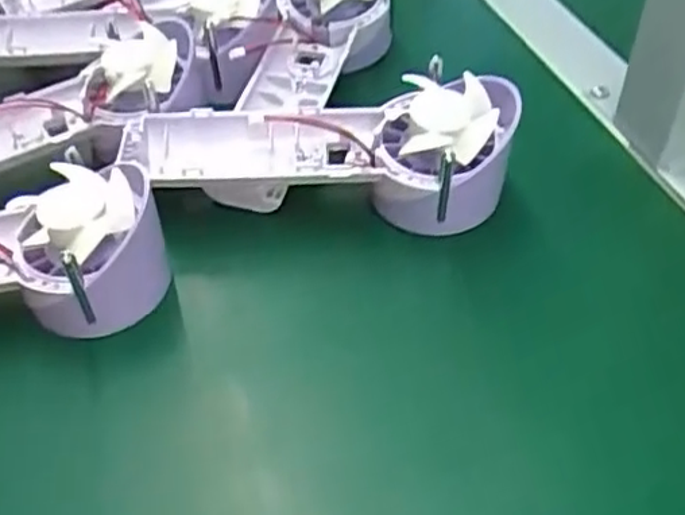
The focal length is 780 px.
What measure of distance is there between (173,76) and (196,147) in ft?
0.154

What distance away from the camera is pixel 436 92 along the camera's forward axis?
0.353 m

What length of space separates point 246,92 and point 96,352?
0.513 ft

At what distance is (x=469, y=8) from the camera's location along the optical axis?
1.577 ft

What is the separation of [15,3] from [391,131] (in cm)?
24.0

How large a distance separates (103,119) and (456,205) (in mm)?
174

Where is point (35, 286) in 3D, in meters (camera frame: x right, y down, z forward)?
(-0.120, 0.011, 0.301)

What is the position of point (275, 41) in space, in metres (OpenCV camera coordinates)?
(-0.036, -0.116, 0.419)

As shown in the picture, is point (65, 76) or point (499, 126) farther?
point (65, 76)

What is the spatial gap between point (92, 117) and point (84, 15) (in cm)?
9.5

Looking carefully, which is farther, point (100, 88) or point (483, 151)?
point (100, 88)

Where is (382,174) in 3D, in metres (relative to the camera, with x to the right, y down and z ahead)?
(0.017, -0.036, 0.346)

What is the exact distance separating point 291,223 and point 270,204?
16mm

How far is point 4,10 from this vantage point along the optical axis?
441mm

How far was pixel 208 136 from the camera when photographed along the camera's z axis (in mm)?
367

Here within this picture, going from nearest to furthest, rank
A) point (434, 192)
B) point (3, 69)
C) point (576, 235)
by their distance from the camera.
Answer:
point (434, 192) → point (576, 235) → point (3, 69)

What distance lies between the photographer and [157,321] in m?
0.331

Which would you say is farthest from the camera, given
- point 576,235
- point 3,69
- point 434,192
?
point 3,69

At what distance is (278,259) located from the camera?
1.245 ft

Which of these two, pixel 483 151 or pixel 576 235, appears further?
pixel 576 235

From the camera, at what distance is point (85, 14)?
43.9 cm

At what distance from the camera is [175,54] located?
39.4 cm

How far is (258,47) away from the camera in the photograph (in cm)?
40.7
